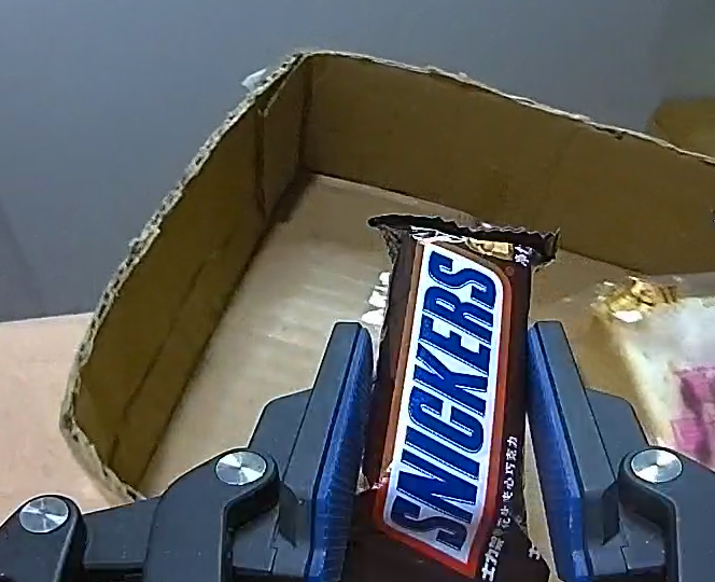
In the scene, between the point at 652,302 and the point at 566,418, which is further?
the point at 652,302

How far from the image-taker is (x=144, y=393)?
188 millimetres

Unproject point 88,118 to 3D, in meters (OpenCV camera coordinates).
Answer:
(-0.272, -0.160, 0.606)

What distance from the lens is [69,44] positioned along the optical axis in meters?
0.538

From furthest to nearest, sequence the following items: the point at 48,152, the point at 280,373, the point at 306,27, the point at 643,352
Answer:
the point at 48,152 > the point at 306,27 > the point at 280,373 > the point at 643,352

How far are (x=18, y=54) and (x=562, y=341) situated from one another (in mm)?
591

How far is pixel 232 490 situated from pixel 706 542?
0.188 feet

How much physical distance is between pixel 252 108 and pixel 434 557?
0.157 metres

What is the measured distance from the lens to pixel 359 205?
26.3 cm

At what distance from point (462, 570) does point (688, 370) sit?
12.8 cm

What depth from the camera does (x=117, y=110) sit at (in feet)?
1.995

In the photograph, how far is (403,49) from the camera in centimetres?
62.4

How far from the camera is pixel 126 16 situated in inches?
20.83

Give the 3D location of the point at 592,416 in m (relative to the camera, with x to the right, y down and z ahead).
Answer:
(0.034, 0.019, 0.092)

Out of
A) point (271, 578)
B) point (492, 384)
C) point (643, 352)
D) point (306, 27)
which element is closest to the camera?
point (271, 578)

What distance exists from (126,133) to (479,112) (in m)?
0.499

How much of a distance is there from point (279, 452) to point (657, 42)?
77.2 centimetres

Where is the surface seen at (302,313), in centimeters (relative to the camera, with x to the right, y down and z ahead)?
(-2.0, 0.8, 23.4)

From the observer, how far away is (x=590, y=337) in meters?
0.215

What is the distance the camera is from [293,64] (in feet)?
0.731

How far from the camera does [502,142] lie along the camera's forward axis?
0.238 m

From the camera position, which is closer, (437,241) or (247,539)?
(247,539)

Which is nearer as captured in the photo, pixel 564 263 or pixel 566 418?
pixel 566 418
